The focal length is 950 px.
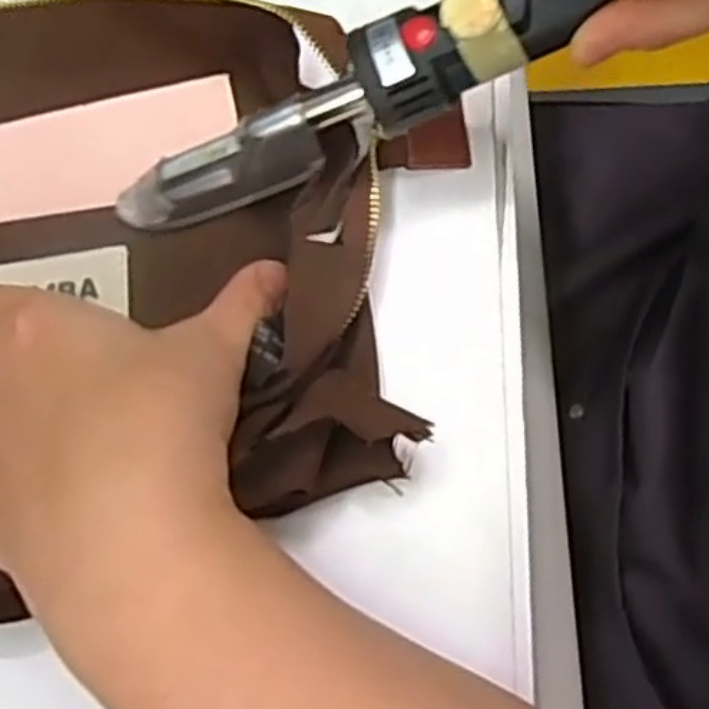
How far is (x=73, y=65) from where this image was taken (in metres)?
0.390

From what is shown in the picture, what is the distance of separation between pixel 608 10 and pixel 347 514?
19.3cm

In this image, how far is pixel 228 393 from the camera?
0.299 m

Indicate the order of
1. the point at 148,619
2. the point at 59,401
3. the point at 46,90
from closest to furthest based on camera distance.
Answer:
the point at 148,619 → the point at 59,401 → the point at 46,90

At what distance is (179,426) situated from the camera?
27.9 cm

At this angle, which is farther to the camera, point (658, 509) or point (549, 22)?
point (658, 509)

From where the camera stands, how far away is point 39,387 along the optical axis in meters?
0.284

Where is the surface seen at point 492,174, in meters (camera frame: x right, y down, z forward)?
(0.055, -0.072, 0.366)

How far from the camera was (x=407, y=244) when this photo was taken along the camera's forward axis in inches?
14.28

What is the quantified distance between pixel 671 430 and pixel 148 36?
0.266 meters

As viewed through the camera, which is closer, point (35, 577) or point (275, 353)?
point (35, 577)

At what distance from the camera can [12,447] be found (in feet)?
0.916

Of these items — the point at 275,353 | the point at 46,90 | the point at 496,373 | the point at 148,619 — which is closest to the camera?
the point at 148,619

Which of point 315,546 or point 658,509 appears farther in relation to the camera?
point 658,509

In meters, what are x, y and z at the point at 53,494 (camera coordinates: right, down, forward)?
(-0.077, 0.035, 0.265)

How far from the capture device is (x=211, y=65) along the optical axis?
386 mm

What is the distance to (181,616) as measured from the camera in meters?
0.248

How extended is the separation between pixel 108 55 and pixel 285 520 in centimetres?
20.0

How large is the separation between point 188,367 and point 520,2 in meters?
0.156

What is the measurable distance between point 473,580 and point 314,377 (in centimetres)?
8.9

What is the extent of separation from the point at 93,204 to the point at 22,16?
0.278 ft

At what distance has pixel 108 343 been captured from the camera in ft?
0.964

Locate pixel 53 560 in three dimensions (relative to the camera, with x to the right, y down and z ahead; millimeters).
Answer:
(-75, 51, 261)
